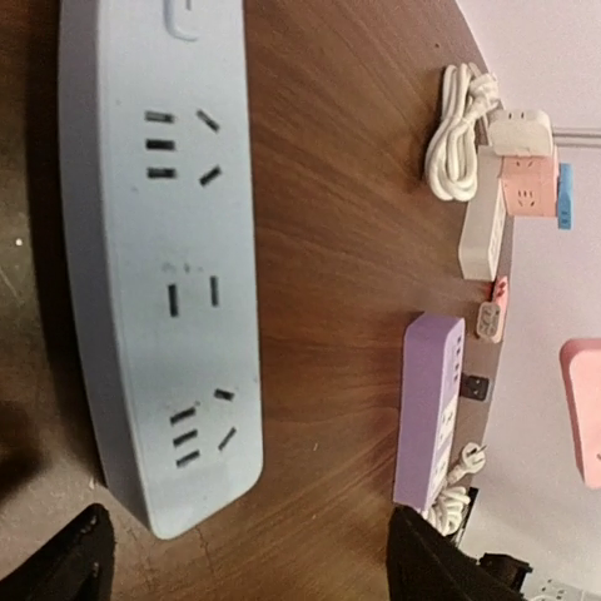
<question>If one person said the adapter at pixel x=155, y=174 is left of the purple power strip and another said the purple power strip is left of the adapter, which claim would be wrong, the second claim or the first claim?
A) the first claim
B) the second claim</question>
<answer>B)</answer>
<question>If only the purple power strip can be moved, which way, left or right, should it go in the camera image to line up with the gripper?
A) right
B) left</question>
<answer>B)</answer>
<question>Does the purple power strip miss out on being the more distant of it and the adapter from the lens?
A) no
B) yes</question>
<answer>A)</answer>
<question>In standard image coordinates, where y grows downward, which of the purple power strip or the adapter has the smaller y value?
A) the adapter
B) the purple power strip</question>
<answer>A)</answer>
